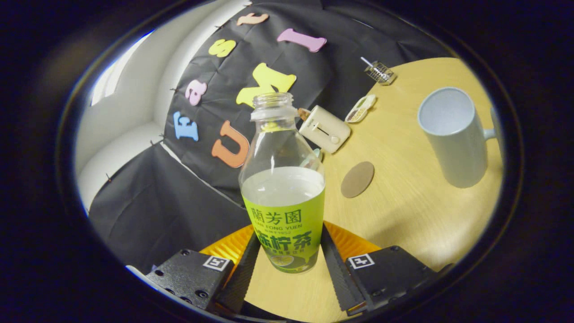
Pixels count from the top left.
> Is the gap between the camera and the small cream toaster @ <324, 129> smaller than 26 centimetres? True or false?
false
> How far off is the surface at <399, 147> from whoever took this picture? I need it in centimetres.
approx. 22.7 centimetres
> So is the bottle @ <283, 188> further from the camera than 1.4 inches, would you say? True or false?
true
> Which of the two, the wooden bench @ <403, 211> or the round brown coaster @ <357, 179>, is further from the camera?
the round brown coaster
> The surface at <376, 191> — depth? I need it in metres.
approx. 0.219 metres
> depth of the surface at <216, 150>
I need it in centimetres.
approx. 98.1 centimetres
